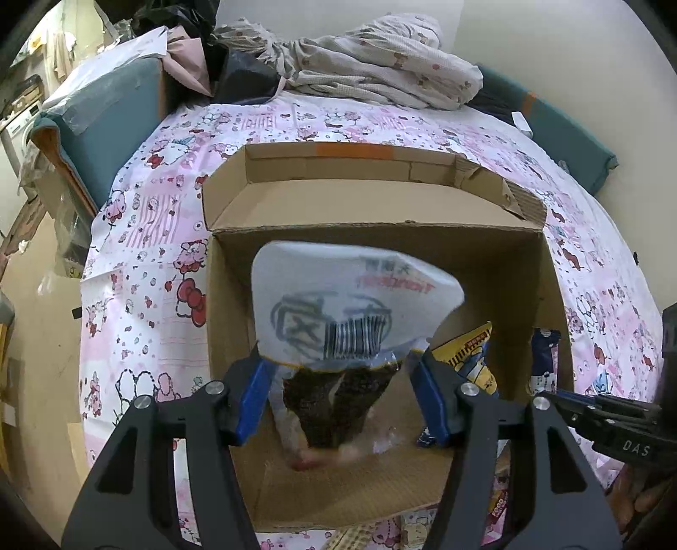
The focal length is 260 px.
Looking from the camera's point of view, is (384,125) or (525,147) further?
(525,147)

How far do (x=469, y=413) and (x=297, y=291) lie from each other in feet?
0.219

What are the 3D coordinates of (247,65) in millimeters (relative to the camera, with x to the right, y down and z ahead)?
(-276, -616, 563)

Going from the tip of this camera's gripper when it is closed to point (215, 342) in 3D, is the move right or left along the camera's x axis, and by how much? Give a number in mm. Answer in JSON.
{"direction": "left", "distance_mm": 66}

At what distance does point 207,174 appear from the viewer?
36.4 cm

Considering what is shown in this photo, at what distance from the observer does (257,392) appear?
8.1cm

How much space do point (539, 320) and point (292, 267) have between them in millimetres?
250

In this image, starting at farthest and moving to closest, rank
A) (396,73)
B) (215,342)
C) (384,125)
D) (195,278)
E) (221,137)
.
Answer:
(396,73) → (384,125) → (221,137) → (195,278) → (215,342)

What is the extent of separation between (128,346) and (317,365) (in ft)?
0.850

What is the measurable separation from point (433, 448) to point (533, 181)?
70.6 centimetres

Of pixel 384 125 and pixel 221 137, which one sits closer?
pixel 221 137

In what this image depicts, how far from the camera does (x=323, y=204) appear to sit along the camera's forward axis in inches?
7.32

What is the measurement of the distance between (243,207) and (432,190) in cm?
19.9

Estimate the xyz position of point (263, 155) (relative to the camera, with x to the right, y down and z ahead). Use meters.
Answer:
(-0.090, -0.137, 0.277)

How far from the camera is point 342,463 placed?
0.604 feet

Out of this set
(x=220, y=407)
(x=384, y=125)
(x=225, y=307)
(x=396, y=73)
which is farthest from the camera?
(x=396, y=73)

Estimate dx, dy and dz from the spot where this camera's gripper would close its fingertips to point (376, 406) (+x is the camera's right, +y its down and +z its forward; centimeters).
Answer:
(3.3, 8.6, 7.8)

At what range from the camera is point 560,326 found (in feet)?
0.570

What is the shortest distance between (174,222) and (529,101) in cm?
134.8

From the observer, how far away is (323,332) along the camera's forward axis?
0.085m

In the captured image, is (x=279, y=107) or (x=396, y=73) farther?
(x=396, y=73)

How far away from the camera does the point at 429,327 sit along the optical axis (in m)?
0.093

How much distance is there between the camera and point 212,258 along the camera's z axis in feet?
0.446

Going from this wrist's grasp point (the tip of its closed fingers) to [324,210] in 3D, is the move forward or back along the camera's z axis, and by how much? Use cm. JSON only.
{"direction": "forward", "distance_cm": 4.2}

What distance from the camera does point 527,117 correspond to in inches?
30.92

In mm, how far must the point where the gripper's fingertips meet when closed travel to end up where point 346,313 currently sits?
50

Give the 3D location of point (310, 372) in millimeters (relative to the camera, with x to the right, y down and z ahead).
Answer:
(-11, 37, 89)
